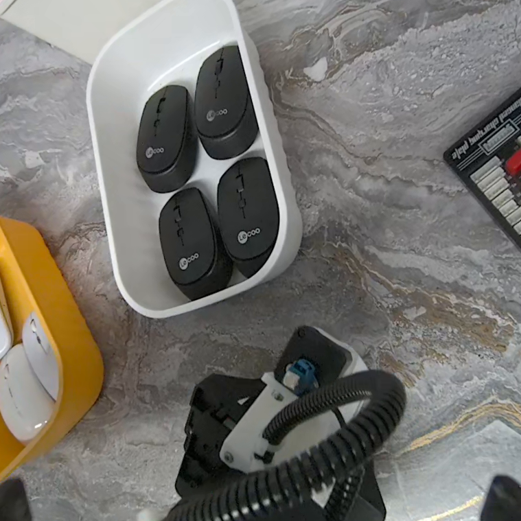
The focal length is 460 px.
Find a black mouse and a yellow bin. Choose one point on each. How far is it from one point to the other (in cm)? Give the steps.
Black mouse: at (224, 104), depth ≈ 39.8 cm
Yellow bin: at (36, 296), depth ≈ 45.5 cm
Offset in the image plane ≈ 24.8 cm
Depth offset = 45.5 - 39.8 = 5.7 cm
Total distance = √(offset in the image plane² + depth offset²) = √(24.8² + 5.7²) = 25.4 cm
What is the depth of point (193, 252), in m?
0.399
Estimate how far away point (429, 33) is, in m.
0.364
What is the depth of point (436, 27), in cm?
36.2
